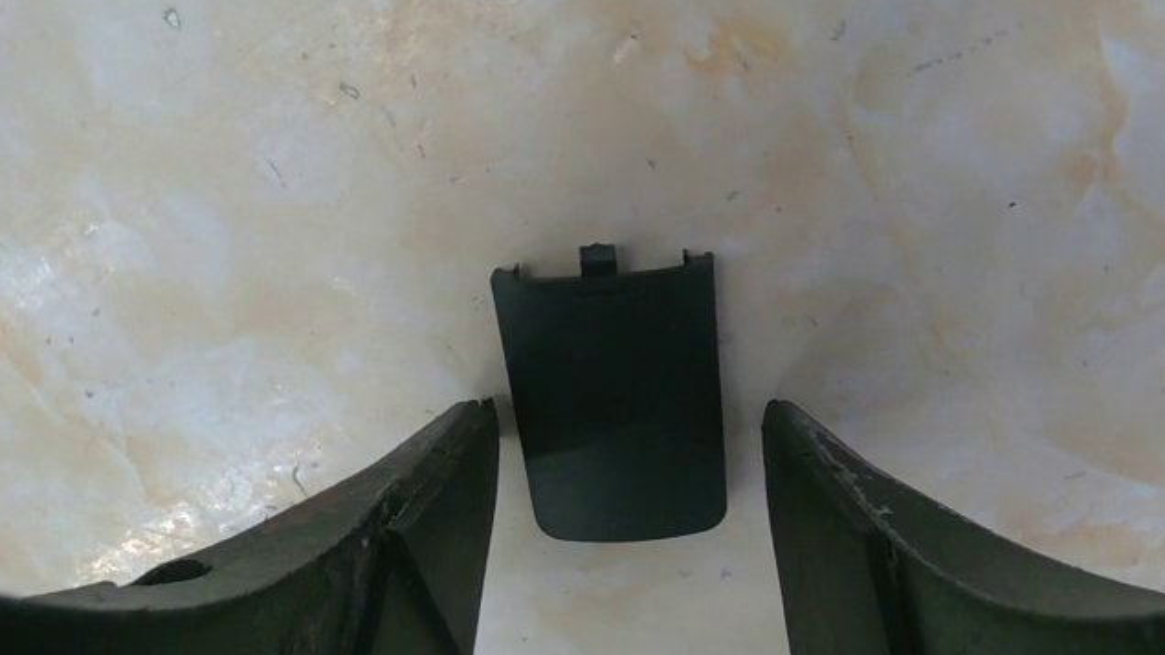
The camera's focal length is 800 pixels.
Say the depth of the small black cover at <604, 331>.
From where the picture was taken, the small black cover at <604, 331> is about 14.0 cm away.
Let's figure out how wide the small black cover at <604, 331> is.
The width across the small black cover at <604, 331> works out to 3.8 cm.
